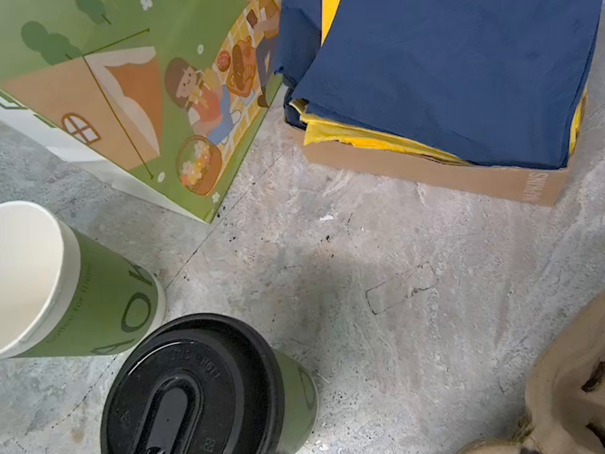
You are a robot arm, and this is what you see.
Q: How long would a straight line from pixel <437, 304> to pixel <510, 138> be in cm?
A: About 12.5cm apart.
Q: Give me the range from the camera to pixel <510, 138>. In cm, please.
A: 28.5cm or so.
Q: Distance of pixel <226, 400> from the lens in cm?
A: Maybe 20.5cm.
